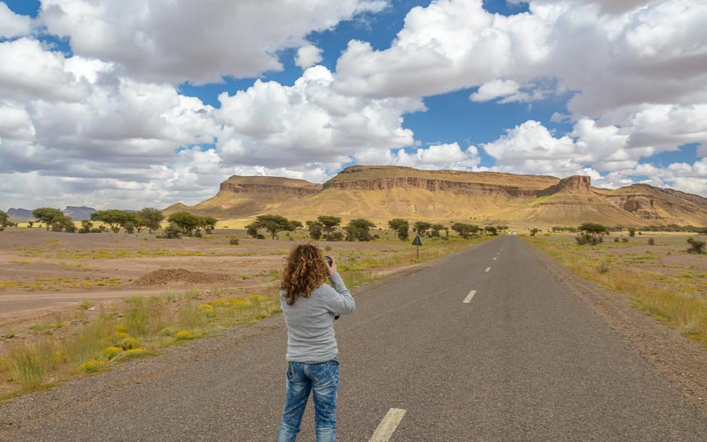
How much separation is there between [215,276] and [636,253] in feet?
149

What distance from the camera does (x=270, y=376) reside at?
6.51 m

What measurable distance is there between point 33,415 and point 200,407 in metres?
1.93

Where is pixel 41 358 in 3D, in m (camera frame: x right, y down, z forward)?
(-5.35, 2.36, 7.56)

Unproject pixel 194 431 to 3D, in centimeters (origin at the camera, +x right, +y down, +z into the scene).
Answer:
(-163, 216, 461)

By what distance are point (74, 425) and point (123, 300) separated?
14.6 meters

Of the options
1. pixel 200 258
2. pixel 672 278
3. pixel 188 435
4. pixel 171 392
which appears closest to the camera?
pixel 188 435

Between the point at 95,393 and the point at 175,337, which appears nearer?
the point at 95,393

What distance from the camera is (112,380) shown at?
6478 millimetres

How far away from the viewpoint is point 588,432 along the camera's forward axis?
482 centimetres

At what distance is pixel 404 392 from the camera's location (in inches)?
231

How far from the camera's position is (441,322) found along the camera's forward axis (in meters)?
10.6

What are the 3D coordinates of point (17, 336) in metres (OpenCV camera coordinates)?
(-8.67, 2.98, 11.33)

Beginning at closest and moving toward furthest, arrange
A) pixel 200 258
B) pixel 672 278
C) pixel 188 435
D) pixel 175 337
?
pixel 188 435
pixel 175 337
pixel 672 278
pixel 200 258

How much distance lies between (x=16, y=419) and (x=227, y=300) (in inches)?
482

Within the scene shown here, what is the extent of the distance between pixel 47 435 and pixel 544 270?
24.7 metres

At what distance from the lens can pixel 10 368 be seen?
24.5ft

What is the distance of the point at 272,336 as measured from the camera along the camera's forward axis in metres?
9.45

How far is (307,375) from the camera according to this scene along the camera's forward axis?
143 inches

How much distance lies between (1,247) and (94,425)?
55364 mm

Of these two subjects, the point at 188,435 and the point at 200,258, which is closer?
the point at 188,435

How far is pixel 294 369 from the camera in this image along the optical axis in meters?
3.66

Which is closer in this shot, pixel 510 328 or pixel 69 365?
pixel 69 365
